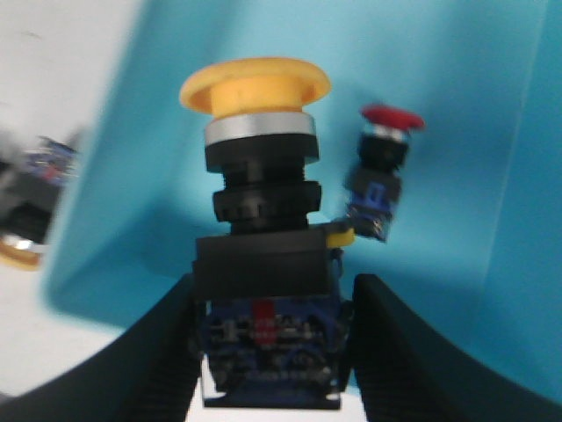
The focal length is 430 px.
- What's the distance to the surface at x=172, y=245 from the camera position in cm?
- 28.1 centimeters
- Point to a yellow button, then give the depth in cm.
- x=255, y=211, 9.4 centimeters
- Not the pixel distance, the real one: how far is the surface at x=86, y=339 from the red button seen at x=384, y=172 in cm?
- 21.6 centimeters
